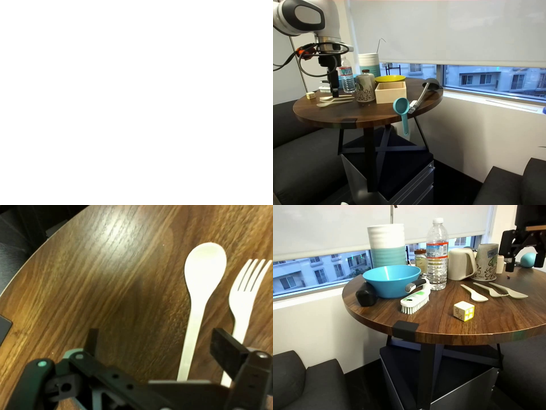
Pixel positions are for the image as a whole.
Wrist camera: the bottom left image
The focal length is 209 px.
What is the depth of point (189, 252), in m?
0.20
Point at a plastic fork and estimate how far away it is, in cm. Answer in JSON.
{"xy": [242, 302], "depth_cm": 20.5}
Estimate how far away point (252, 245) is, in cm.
19.8
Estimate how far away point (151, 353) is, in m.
0.22
